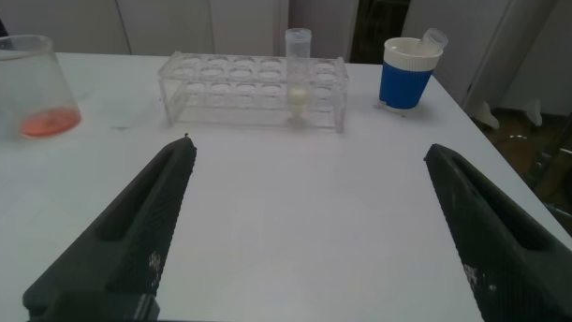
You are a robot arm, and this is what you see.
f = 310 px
[request] If I'm looking through this camera, how far away is point (504, 129), in metres?
[reply] 1.69 m
[request] If I'm looking through this camera, how far away is point (565, 312), in metres?
[reply] 0.06 m
[request] If I'm looking through this camera, how far away is point (564, 28), in metres?
[reply] 1.51 m
[request] If I'm looking through this camera, how far away is point (470, 85), in metres?
[reply] 1.50 m
[request] If I'm looking through this camera, how far away is point (459, 25), in metres?
[reply] 1.37 m
[request] If I'm looking through this camera, how far away is point (411, 188), in metres?
[reply] 0.33 m
[request] Say the depth of point (275, 112). Report lengths in metres.
[reply] 0.42 m
[request] Find the real distance, not the image one, between point (564, 28) and point (275, 112). Report lengths in metres.
[reply] 1.87 m
